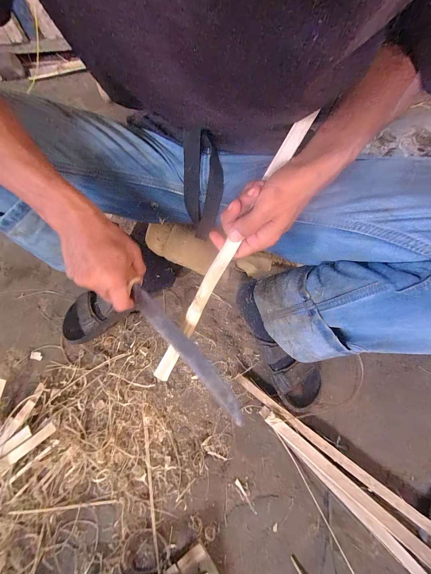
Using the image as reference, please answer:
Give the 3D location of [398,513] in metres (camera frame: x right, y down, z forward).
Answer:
(0.314, 0.389, 0.401)

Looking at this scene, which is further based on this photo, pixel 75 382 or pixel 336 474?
pixel 75 382

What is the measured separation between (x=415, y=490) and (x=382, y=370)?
0.668 feet

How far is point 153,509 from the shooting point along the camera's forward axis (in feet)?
1.376

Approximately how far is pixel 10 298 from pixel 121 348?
329mm

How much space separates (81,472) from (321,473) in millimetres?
450

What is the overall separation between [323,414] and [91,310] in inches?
20.68

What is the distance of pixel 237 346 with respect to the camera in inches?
21.11

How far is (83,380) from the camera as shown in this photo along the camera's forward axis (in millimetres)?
506

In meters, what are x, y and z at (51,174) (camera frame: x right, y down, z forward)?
(-0.176, -0.121, 0.251)

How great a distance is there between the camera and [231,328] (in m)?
0.555

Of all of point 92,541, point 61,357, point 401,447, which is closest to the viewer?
point 92,541

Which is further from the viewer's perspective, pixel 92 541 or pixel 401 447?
pixel 401 447

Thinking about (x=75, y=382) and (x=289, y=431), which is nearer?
(x=289, y=431)

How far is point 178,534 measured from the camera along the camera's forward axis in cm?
40.2

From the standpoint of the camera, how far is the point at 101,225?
267mm

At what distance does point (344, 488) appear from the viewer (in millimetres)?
419

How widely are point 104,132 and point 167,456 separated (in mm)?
565

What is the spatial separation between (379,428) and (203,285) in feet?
1.556

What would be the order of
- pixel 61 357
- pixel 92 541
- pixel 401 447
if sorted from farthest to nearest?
1. pixel 61 357
2. pixel 401 447
3. pixel 92 541

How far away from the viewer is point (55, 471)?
0.442 meters

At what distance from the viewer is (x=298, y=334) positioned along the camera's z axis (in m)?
0.373

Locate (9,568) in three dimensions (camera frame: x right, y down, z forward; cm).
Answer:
(-33.9, 46.5, 38.5)
